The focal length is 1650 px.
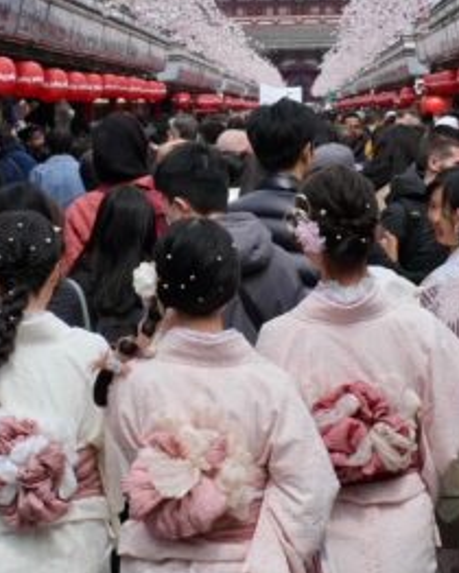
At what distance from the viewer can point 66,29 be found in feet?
86.2

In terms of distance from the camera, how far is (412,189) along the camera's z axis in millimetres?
8600

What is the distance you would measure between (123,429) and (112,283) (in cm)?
219

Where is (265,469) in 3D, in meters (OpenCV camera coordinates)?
(0.09, 0.44, 4.06)

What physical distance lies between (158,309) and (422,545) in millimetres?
1009

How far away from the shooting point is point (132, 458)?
4.23m

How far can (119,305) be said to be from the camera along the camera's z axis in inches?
248

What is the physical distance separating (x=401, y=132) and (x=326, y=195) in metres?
6.94

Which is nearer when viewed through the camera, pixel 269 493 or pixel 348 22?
pixel 269 493

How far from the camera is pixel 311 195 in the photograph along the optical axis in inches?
179

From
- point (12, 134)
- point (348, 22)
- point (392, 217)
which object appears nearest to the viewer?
point (392, 217)

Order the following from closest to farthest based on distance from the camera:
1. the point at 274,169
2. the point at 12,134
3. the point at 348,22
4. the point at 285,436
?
1. the point at 285,436
2. the point at 274,169
3. the point at 12,134
4. the point at 348,22

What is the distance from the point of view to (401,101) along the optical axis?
1984 inches

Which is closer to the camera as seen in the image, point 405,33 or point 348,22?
point 405,33

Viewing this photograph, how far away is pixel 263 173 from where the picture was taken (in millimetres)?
6711

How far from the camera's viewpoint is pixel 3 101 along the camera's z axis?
25.9 meters

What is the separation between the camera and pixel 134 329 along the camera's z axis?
6178 mm

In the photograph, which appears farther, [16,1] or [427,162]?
[16,1]

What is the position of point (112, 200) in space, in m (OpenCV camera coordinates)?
(-0.46, -0.34, 6.48)

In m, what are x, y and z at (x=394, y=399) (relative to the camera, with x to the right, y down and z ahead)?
(0.43, 0.30, 4.36)

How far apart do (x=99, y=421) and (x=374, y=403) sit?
2.48ft

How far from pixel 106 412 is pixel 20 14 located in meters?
17.9

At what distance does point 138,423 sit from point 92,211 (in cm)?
300
